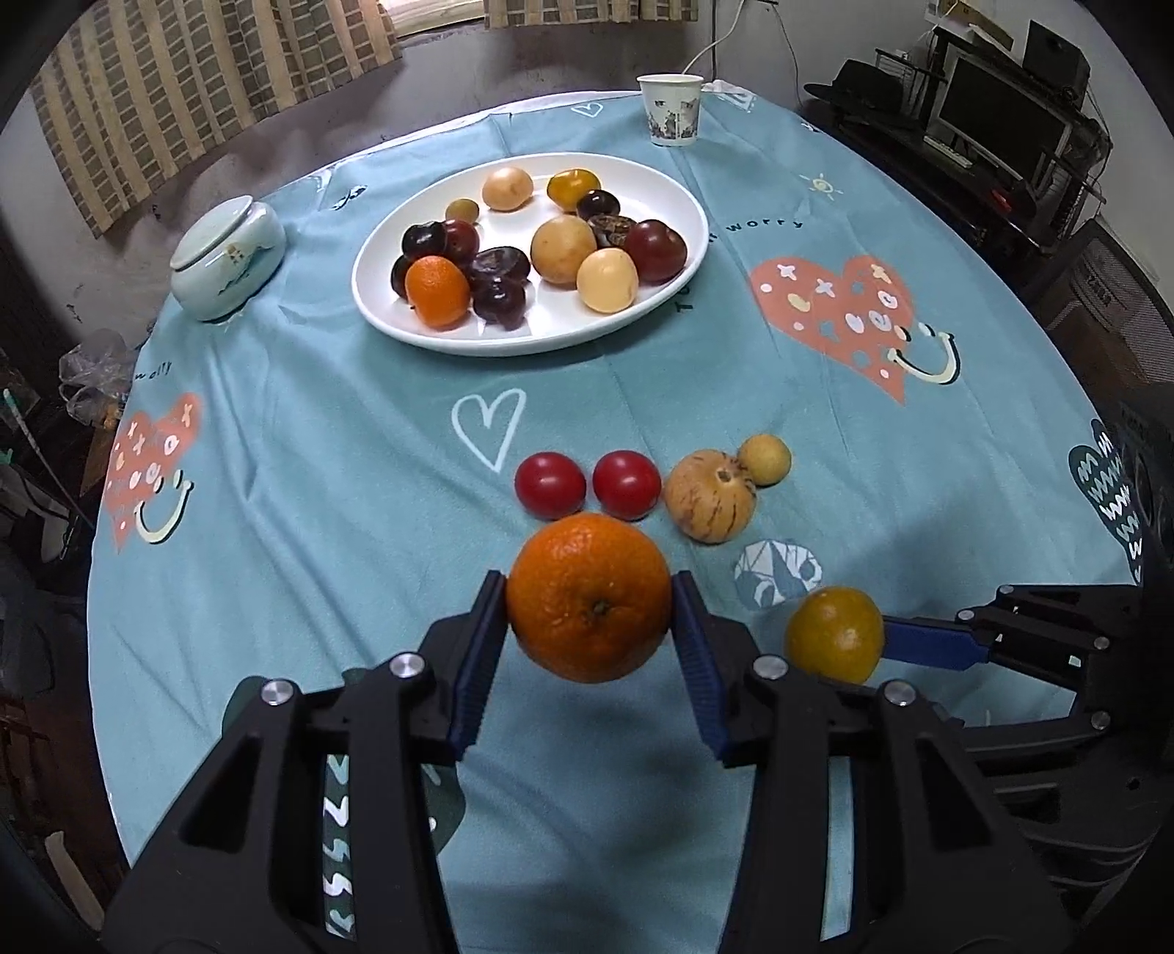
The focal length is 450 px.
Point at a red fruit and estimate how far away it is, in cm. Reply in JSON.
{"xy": [625, 481], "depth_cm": 19.7}
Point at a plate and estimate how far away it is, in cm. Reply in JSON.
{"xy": [368, 276], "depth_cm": 27.7}
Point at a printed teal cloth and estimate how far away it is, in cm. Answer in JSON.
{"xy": [320, 498], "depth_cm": 22.1}
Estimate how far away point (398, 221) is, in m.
0.309
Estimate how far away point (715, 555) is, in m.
0.200
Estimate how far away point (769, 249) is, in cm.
30.1
